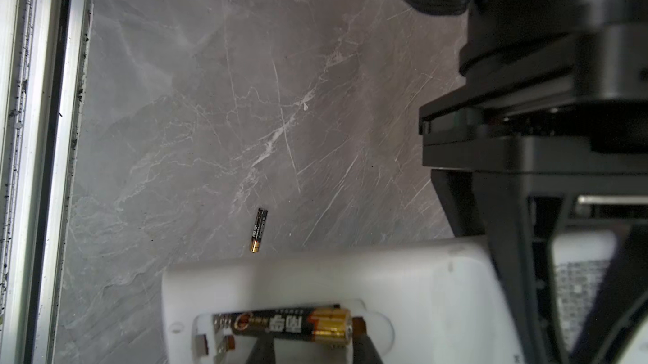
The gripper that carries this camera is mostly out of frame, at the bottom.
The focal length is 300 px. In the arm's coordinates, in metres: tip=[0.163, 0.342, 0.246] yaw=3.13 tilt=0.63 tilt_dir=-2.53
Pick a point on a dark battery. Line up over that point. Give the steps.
Dark battery: at (322, 324)
Where the gripper would land: (306, 340)
Error right in the image ≈ 0.005 m
Error up in the image ≈ 0.004 m
Image right, in the arm's axes = (cos(yaw), sin(yaw)) = (cos(3.13), sin(3.13)) = (-1.000, 0.012)
Image up, in the arm's axes = (-sin(yaw), cos(yaw)) = (-0.012, -1.000)
Move = error right · image right + error up · image up = 0.005 · (-1.000, 0.012) + 0.004 · (-0.012, -1.000) = (-0.005, -0.004) m
Goal = tip + move = (0.163, 0.342) + (-0.005, -0.004) = (0.158, 0.338) m
Distance to move = √((-0.005)² + (-0.004)²) = 0.006 m
Lined up to begin with (within 0.02 m)? 0.006 < 0.02, so yes
